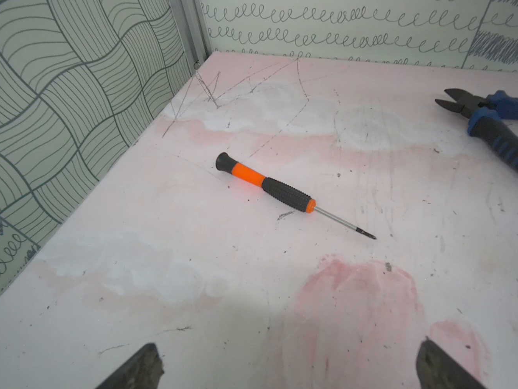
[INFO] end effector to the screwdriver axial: 12.8 centimeters
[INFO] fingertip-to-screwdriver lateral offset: left: 0.5 centimeters
